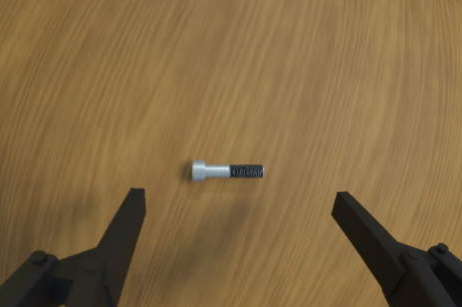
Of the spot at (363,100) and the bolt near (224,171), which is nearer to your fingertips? Nearer: the bolt near (224,171)
